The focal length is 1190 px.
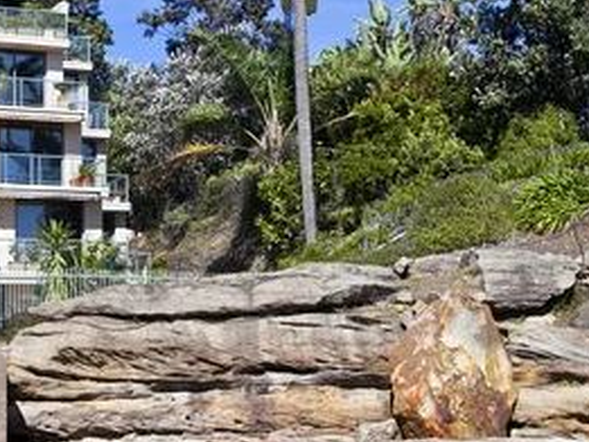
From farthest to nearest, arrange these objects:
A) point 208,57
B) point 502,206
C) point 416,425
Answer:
point 208,57, point 502,206, point 416,425

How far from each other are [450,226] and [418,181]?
5.77 meters

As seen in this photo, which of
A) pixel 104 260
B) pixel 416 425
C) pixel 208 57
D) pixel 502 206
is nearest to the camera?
pixel 416 425

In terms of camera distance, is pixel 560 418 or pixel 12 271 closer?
pixel 560 418

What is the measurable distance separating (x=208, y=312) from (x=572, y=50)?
14124 millimetres

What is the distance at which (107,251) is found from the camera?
3293cm

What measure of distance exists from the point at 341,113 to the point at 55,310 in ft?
52.4

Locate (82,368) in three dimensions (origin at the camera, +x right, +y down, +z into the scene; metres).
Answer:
(-3.91, 2.73, 21.84)

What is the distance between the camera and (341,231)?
33.0m

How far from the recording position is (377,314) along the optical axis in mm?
23106

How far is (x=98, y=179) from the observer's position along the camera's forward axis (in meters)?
36.4

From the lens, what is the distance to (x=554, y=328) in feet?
74.5

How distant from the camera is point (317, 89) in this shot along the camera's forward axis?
3634cm

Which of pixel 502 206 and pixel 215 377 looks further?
pixel 502 206

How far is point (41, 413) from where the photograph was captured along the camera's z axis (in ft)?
70.6

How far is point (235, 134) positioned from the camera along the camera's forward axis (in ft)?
126

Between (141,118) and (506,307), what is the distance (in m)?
22.8

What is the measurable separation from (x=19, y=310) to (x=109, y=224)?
17.5 meters

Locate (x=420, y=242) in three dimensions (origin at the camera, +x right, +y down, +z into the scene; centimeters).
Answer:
(274, 46, 2652)

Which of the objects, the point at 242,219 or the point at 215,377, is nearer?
the point at 215,377

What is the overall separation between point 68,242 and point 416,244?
1167cm

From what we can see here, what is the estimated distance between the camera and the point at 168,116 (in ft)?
137

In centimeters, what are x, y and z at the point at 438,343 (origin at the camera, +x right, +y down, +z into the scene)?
(253, 217, 2151)
